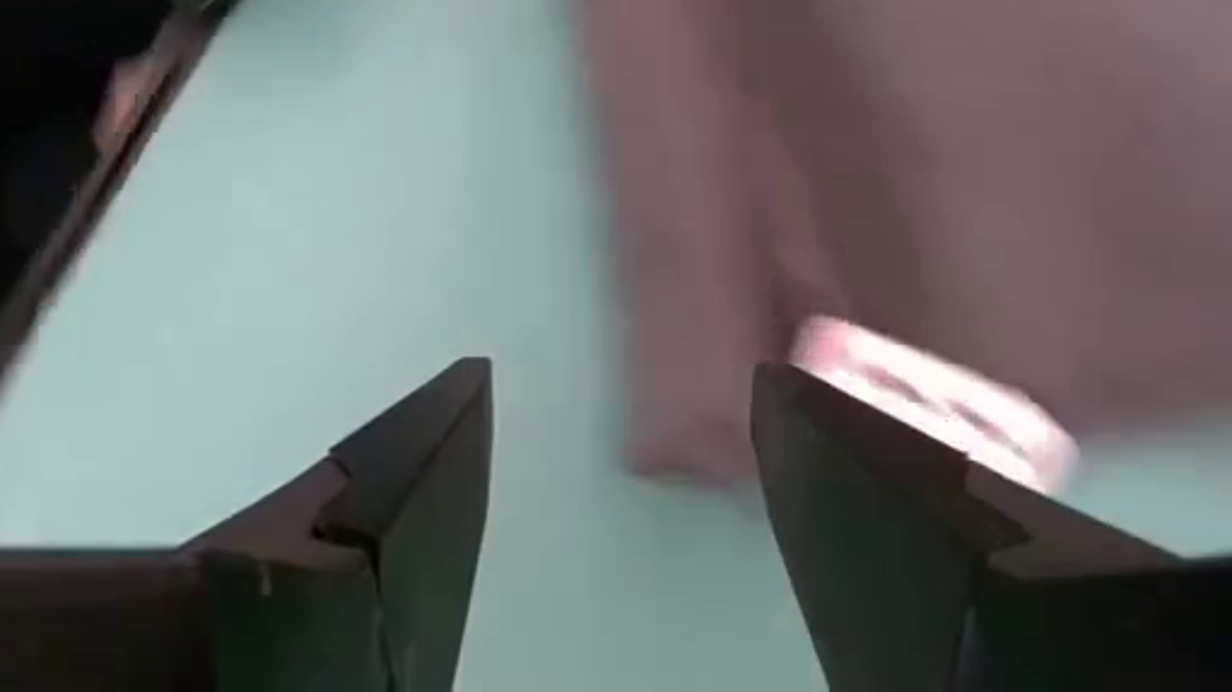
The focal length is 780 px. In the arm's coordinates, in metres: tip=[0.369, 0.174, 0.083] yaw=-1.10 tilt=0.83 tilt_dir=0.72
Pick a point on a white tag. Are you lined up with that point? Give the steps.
White tag: at (934, 394)
Where the gripper would land if lowered straight down: (679, 491)
Error right in the image ≈ 0.062 m
Error up in the image ≈ 0.021 m
Image right, in the arm's axes = (cos(yaw), sin(yaw)) = (cos(-1.10), sin(-1.10)) = (0.454, -0.891)
Image up, in the arm's axes = (-sin(yaw), cos(yaw)) = (0.891, 0.454)
Move = error right · image right + error up · image up = 0.062 · (0.454, -0.891) + 0.021 · (0.891, 0.454) = (0.047, -0.046) m
Goal = tip + move = (0.369, 0.174) + (0.047, -0.046) = (0.416, 0.128) m
Distance to move = √(0.047² + (-0.046)²) = 0.066 m
Lined up (within 0.02 m)? 0.066 ≥ 0.02, so no
